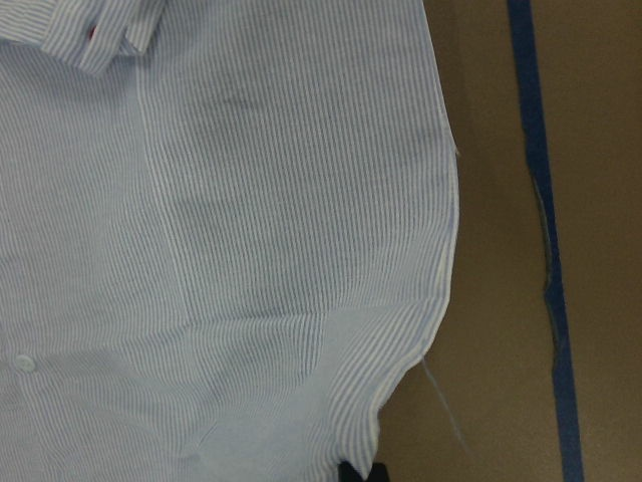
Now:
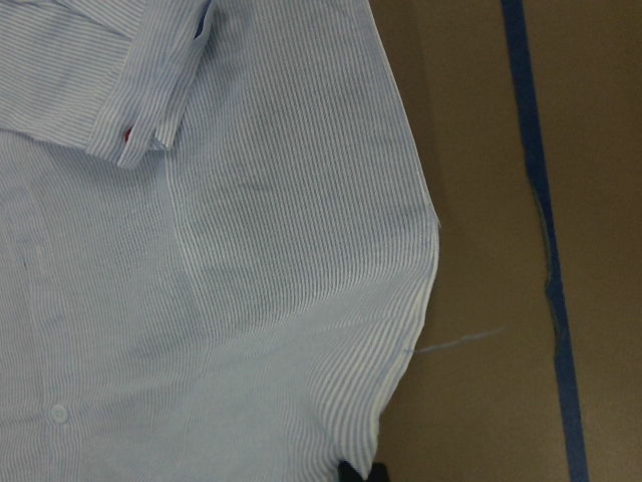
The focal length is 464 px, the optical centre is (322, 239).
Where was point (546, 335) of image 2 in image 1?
[543, 344]
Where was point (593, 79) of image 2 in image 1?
[602, 58]
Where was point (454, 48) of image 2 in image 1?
[450, 19]
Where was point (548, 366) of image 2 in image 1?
[545, 378]
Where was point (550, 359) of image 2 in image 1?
[547, 371]
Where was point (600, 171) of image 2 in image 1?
[608, 161]
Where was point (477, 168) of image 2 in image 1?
[472, 155]
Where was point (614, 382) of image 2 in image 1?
[617, 397]
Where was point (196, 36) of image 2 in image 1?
out of view
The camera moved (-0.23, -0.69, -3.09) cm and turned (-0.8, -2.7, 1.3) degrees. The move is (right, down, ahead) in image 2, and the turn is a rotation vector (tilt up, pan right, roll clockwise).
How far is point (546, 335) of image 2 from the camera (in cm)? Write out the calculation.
Same point in image 1: (543, 344)
Lens distortion: small
Without the rotation = (543, 344) rotated by (0.8, 2.7, -1.3) degrees = (572, 334)
Shift in x = 572 - 546 = 26 px
Pixels from centre = 572 - 322 = 250 px
Depth = (focal length · move right - pixels from centre · move ahead) / shift = (464 · (-0.23) - 250 · (-3.09)) / 26 = (-106.72 - (-772.5)) / 26 = 665.78 / 26 = 25.6 cm
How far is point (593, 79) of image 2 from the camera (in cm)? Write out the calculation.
Same point in image 1: (602, 58)
Lens distortion: small
Without the rotation = (602, 58) rotated by (0.8, 2.7, -1.3) degrees = (630, 38)
Shift in y = 38 - 79 = -41 px
Pixels from centre = 38 - 239 = -201 px
Depth = (focal length · move down - pixels from centre · move ahead) / shift = (464 · (-0.69) - (-201) · (-3.09)) / (-41) = (-320.16 - 621.09) / (-41) = -941.25 / (-41) = 23.0 cm
